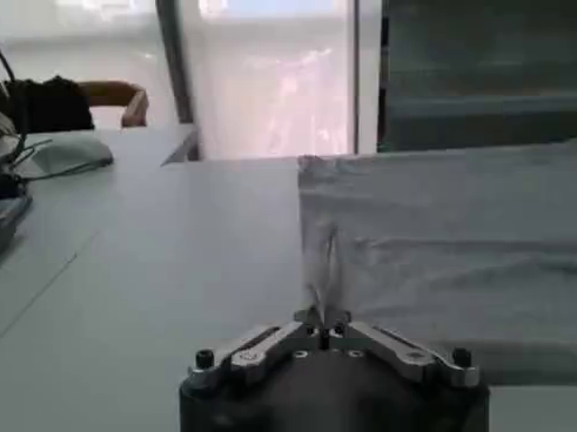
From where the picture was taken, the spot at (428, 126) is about 52 in away.
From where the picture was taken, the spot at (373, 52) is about 35 in away.
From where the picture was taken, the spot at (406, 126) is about 53 in away.
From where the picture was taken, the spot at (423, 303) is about 9 in away.
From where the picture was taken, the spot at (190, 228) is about 14 in away.
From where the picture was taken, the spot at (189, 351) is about 9 in away.
